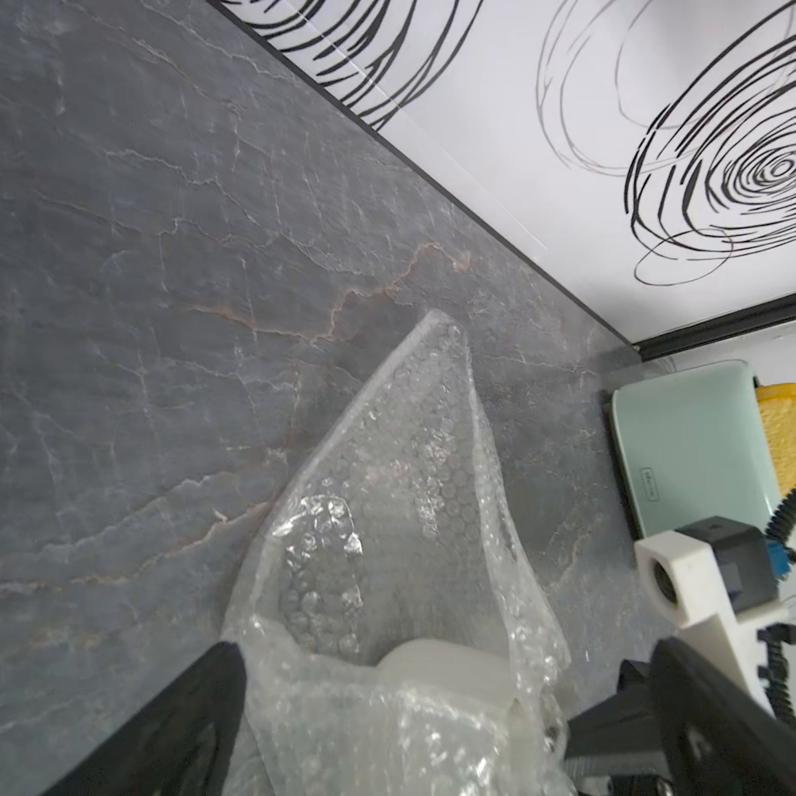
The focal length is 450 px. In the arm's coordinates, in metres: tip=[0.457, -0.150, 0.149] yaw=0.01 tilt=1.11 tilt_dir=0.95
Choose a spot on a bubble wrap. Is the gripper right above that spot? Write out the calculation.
Bubble wrap: pixel (384, 559)
Spot straight below the gripper: (179, 616)
Error right in the picture ≈ 0.110 m
Error up in the picture ≈ 0.022 m
Picture right, in the arm's axes = (cos(yaw), sin(yaw)) = (cos(0.01), sin(0.01)) = (1.000, 0.010)
Picture up, in the arm's axes = (-sin(yaw), cos(yaw)) = (-0.010, 1.000)
Move = error right * picture right + error up * picture up = 0.110 * (1.000, 0.010) + 0.022 * (-0.010, 1.000) = (0.110, 0.023) m
Goal = tip + move = (0.457, -0.150) + (0.110, 0.023) = (0.567, -0.127) m
Distance to move = sqrt(0.110^2 + 0.023^2) = 0.112 m
Lined up (within 0.02 m)? 0.112 >= 0.02, so no
